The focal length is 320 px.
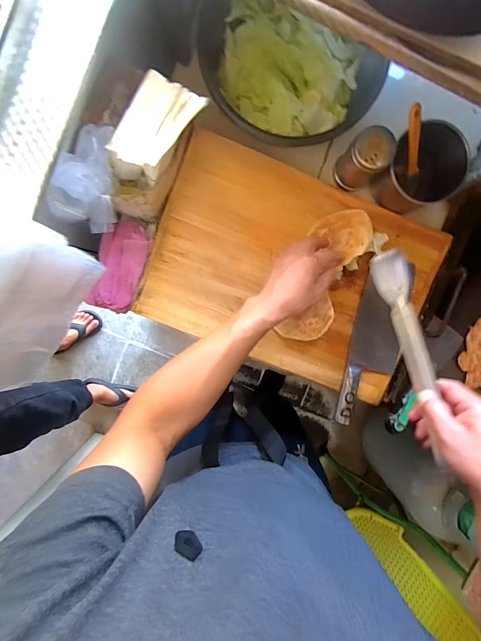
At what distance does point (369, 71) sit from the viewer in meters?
0.521

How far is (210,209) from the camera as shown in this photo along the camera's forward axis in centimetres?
55.4

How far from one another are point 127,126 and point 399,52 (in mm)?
335

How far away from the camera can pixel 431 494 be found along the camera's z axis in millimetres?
979

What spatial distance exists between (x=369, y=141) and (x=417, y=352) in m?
0.313

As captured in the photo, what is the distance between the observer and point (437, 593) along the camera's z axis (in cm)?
107.6

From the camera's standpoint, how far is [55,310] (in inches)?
13.79

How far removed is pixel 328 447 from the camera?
4.758 ft

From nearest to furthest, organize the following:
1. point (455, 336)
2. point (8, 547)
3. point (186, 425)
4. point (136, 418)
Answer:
point (8, 547)
point (136, 418)
point (186, 425)
point (455, 336)

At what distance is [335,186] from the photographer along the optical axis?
59.0 cm

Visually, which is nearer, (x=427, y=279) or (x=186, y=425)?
(x=186, y=425)

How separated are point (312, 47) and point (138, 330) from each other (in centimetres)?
115.7

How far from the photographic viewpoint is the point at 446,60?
36.0 centimetres

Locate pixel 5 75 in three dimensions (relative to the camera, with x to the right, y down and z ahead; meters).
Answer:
(-0.252, -0.262, 0.350)

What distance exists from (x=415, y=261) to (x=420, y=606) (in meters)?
1.205

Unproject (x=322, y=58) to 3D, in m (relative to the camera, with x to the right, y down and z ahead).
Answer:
(0.127, -0.407, 0.506)

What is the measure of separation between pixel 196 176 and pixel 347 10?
292 mm

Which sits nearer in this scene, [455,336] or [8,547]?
[8,547]

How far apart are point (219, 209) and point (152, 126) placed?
0.167m

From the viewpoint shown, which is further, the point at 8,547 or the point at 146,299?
the point at 146,299

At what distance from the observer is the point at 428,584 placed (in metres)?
1.090

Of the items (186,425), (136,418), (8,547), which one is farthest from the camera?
(186,425)

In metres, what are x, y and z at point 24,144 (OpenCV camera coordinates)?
(-0.239, -0.195, 0.362)
